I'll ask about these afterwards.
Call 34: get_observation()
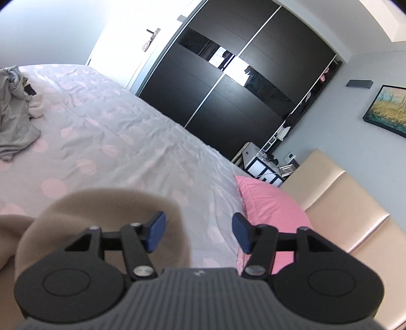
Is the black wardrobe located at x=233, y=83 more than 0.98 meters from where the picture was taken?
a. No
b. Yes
b
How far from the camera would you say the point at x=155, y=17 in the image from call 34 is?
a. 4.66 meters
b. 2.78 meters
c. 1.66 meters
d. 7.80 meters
c
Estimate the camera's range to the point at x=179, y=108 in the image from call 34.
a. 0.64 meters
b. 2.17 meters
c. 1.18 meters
b
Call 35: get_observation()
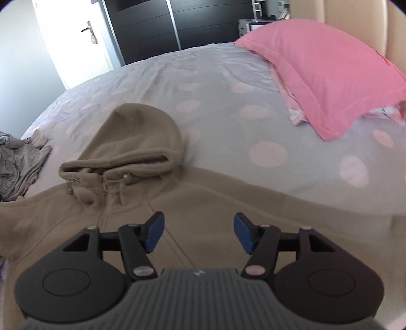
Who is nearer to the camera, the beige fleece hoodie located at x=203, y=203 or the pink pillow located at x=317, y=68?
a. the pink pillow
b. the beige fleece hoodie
b
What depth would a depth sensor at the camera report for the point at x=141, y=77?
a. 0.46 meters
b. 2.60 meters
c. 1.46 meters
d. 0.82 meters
d
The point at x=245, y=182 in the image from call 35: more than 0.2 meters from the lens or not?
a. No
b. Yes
b
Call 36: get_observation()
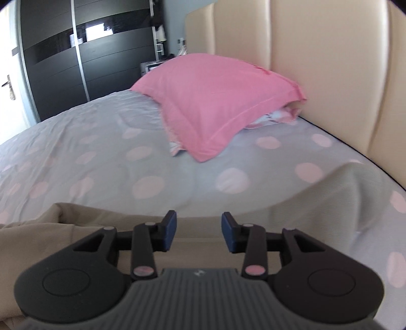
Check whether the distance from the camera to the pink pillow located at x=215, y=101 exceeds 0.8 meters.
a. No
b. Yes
a
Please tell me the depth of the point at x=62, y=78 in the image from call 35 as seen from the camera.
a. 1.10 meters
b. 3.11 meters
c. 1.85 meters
c
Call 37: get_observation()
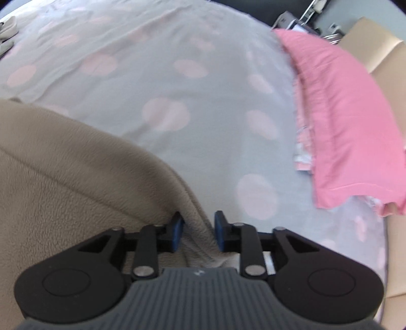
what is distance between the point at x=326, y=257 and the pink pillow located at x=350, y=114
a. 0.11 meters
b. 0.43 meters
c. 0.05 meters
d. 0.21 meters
b
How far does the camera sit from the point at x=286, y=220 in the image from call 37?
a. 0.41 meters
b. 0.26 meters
b
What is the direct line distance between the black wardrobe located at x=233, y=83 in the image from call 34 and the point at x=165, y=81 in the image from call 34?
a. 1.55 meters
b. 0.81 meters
b
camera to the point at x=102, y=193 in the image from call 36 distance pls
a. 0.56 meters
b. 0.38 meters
b
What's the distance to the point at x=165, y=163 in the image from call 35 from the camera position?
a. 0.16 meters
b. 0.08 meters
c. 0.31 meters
c
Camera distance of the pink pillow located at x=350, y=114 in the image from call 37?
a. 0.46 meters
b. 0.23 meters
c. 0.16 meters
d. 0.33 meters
d
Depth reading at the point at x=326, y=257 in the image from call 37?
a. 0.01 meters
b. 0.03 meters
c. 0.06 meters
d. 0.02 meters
c
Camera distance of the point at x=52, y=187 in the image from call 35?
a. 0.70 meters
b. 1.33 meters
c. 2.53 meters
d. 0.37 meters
d
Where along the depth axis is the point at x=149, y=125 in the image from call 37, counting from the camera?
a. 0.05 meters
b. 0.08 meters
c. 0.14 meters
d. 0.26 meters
d
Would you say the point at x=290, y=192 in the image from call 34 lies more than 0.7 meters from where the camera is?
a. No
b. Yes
b
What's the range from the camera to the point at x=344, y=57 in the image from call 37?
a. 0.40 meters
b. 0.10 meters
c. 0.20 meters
a
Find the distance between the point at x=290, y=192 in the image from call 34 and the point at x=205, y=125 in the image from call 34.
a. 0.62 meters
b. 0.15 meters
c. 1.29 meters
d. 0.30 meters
c
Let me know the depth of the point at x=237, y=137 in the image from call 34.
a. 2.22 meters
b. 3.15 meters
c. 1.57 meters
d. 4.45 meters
a
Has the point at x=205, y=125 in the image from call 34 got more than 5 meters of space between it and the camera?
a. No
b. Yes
a
